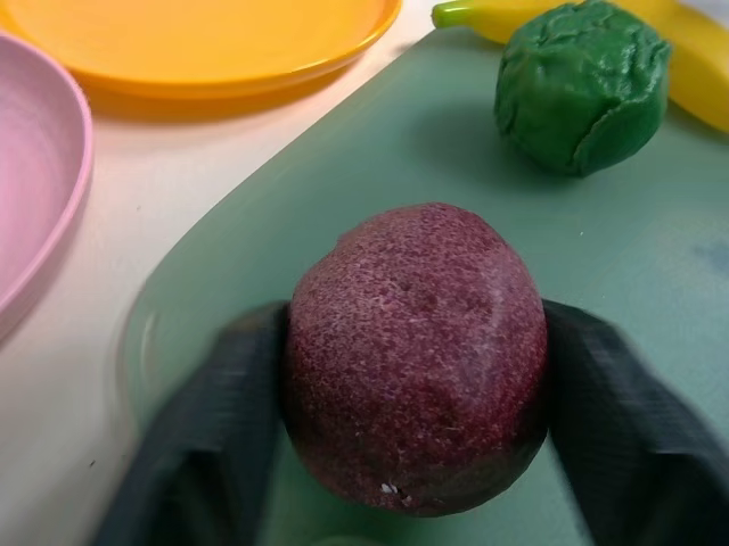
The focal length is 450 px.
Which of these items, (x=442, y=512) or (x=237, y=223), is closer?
(x=442, y=512)

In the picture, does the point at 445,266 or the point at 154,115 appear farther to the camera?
the point at 154,115

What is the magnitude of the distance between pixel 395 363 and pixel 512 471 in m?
0.029

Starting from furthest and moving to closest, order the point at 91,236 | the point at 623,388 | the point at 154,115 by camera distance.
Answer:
the point at 154,115, the point at 91,236, the point at 623,388

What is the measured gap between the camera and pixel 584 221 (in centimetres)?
16.3

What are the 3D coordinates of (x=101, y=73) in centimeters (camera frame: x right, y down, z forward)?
(-10.3, -7.9, 17.4)

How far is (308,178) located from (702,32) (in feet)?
0.591

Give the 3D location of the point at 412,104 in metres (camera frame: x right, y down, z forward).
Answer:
(0.022, -0.078, 0.205)

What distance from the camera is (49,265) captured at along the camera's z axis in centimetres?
13.8

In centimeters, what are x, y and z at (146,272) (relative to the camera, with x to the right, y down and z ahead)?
(-7.2, -0.1, 14.7)

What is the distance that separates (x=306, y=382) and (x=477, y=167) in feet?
0.423

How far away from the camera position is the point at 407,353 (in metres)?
0.074

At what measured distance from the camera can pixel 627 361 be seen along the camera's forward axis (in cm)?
7.0

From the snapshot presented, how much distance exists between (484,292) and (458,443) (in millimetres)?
26

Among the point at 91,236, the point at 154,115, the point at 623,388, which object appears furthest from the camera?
the point at 154,115

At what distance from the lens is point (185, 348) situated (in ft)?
0.421

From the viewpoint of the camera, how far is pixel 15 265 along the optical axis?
0.455ft

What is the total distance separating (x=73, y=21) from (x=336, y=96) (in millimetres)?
139

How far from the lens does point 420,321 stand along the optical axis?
76 millimetres

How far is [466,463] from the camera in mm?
73

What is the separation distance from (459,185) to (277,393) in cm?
11.7

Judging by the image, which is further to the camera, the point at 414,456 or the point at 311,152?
the point at 311,152

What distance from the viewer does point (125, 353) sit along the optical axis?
128 millimetres
